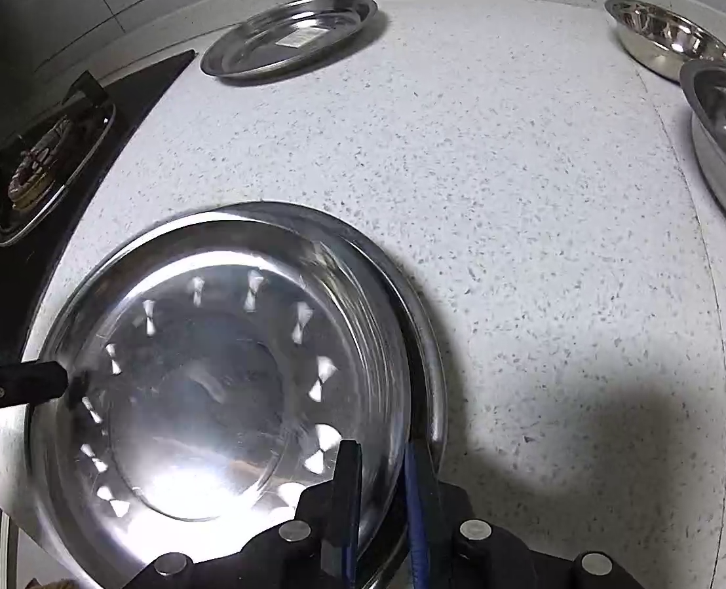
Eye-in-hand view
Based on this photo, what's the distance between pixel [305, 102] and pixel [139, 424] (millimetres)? Pixel [305, 102] and pixel [139, 424] are 228 mm apart.
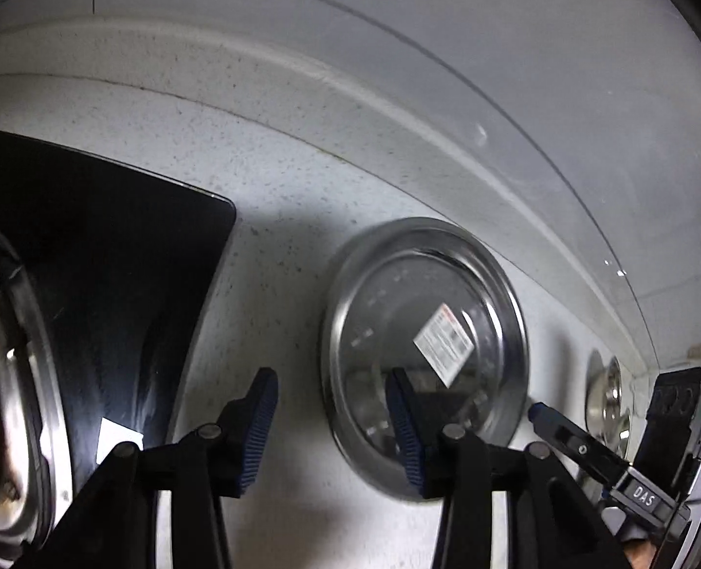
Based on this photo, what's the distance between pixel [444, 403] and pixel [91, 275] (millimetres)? Pixel [444, 403] and pixel [91, 275] are 206 mm apart.
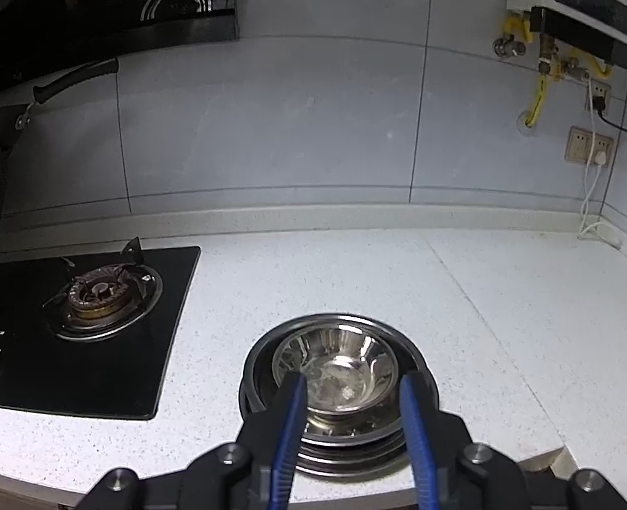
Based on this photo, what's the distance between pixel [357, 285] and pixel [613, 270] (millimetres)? Pixel [357, 285] and pixel [613, 270] are 588 mm apart.
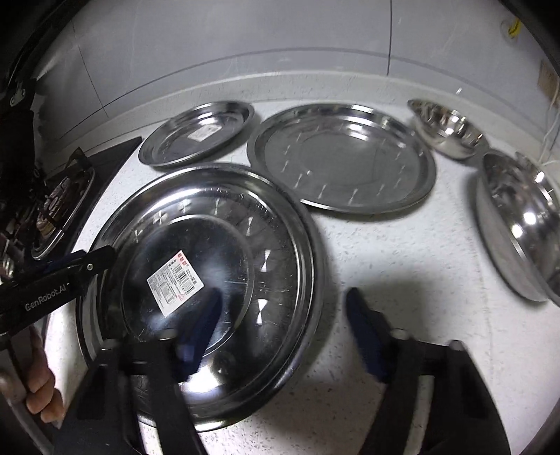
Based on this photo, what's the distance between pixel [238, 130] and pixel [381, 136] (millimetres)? Pixel [238, 130] and pixel [381, 136] are 168 mm apart.
